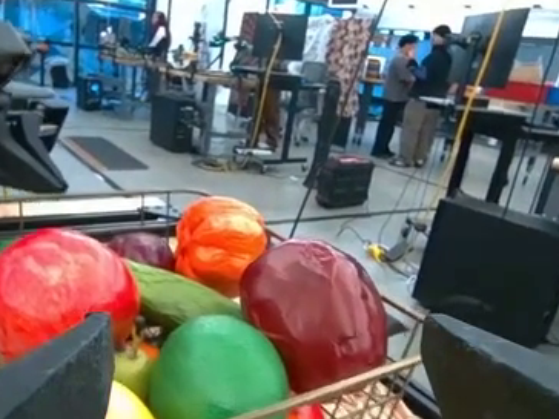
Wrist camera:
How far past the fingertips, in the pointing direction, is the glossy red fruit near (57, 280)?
Approximately 12.8 cm.
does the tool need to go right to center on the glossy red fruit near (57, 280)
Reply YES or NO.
NO.
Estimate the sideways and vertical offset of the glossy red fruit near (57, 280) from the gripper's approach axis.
Left: 9.6 cm, down: 4.6 cm.
